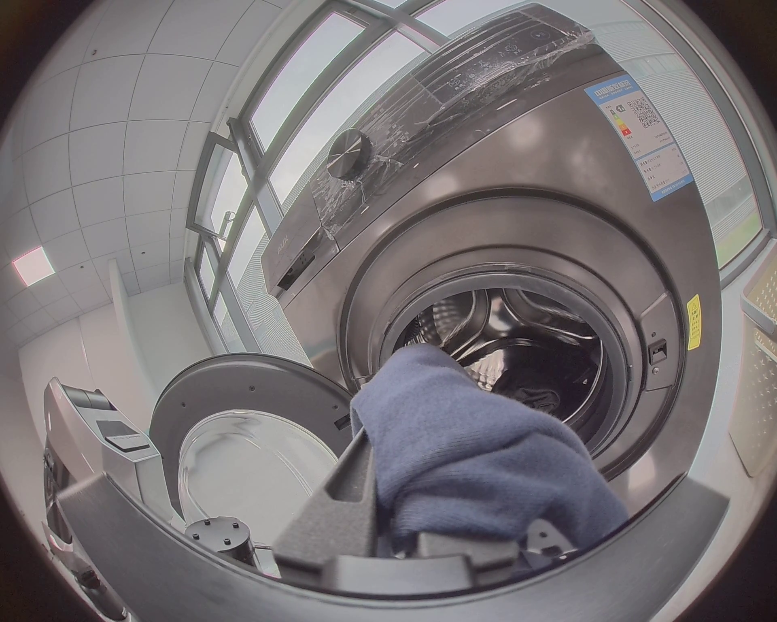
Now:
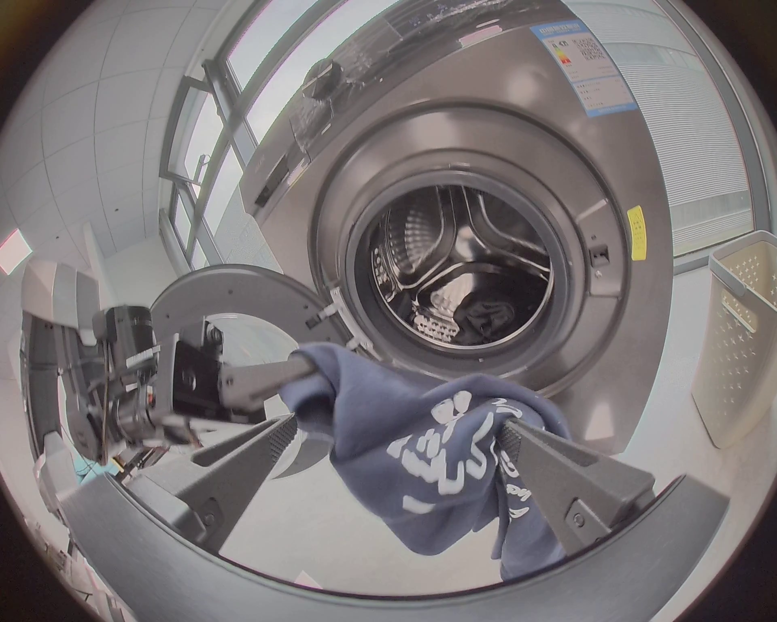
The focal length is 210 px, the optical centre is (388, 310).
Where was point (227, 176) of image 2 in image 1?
[250, 233]
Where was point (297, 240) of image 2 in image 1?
[324, 331]
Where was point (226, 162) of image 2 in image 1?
[250, 220]
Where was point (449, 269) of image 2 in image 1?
[482, 344]
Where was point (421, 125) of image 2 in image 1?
[466, 216]
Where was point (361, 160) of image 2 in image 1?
[398, 254]
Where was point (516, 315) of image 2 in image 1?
[561, 400]
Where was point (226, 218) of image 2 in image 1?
[248, 273]
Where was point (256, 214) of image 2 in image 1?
[280, 296]
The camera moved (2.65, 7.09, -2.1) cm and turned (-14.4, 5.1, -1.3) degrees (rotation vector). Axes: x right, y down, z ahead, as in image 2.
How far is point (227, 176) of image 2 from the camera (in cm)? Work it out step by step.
Same point in image 1: (250, 233)
Lens distortion: too large to triangulate
Depth by eye ≈ 137.9 cm
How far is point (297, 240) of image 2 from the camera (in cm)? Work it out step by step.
Same point in image 1: (324, 331)
Lens distortion: too large to triangulate
Depth by eye ≈ 34.0 cm
